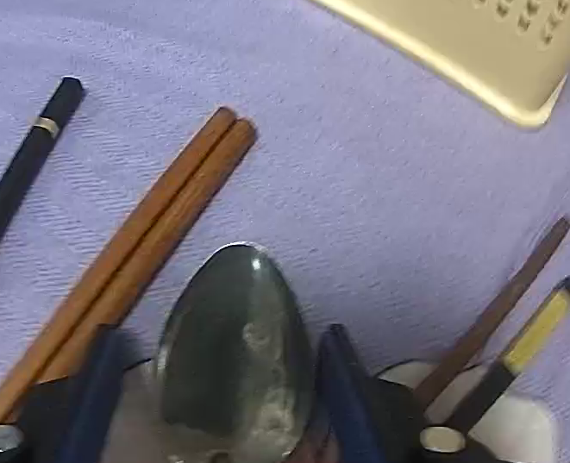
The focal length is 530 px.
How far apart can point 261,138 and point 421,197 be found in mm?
53

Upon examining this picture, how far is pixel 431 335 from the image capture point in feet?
0.454

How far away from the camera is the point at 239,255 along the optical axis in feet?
0.402

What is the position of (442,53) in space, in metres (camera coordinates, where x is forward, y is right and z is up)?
(0.189, 0.062, 0.067)

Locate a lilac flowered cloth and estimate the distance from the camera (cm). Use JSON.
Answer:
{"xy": [307, 96], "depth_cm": 17.6}

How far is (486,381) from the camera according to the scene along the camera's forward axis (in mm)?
129

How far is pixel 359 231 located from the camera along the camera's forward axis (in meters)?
0.152

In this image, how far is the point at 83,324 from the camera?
0.400 ft

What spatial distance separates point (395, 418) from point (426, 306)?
2.32 inches

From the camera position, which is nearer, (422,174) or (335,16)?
(422,174)

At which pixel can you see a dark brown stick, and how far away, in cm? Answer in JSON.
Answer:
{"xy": [514, 295], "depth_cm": 14.6}

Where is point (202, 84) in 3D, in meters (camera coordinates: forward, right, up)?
(0.172, -0.027, 0.049)

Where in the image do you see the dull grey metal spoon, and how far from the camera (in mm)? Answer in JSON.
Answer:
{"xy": [234, 347], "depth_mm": 115}

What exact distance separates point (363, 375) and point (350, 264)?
0.163 ft

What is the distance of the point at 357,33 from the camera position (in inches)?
7.83

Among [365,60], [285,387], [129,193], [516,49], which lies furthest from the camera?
[365,60]

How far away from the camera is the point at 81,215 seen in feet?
0.461

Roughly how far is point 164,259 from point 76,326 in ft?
0.096

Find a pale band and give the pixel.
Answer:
(47, 125)

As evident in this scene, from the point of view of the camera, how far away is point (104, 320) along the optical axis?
0.405 feet

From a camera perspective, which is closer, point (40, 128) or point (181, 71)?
point (40, 128)
